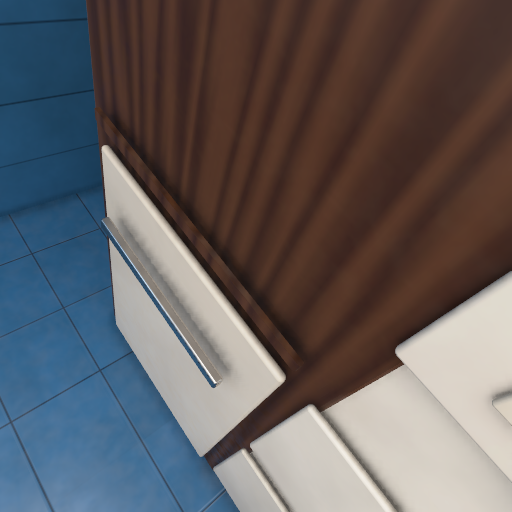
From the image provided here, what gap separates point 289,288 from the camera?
0.409m

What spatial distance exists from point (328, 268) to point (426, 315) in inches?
3.73

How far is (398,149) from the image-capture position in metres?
0.247

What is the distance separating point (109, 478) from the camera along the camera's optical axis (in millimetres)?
1007

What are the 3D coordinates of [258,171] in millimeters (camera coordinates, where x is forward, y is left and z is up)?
(367, -2, 83)

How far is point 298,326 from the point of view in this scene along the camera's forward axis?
0.426 meters

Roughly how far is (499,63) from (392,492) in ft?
1.445

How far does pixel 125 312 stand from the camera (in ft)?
3.293

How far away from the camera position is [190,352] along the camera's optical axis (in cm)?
58.1

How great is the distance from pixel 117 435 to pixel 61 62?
1.095m

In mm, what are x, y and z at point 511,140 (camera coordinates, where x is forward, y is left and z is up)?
(197, -135, 61)

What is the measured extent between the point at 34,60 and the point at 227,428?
1092 mm

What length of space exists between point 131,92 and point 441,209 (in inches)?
17.08

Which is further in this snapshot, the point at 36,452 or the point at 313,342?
the point at 36,452

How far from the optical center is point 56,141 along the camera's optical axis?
4.174ft

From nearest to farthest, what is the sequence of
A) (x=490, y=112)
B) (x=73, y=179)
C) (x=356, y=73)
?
(x=490, y=112), (x=356, y=73), (x=73, y=179)

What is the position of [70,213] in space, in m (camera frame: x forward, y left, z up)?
(1.446, 0.721, 0.165)

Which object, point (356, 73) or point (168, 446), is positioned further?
point (168, 446)

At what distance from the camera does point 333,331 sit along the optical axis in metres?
0.380

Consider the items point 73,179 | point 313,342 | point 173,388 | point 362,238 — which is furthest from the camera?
point 73,179

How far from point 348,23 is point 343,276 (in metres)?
0.195

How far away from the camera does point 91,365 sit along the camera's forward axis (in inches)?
45.50

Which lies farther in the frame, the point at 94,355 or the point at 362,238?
the point at 94,355
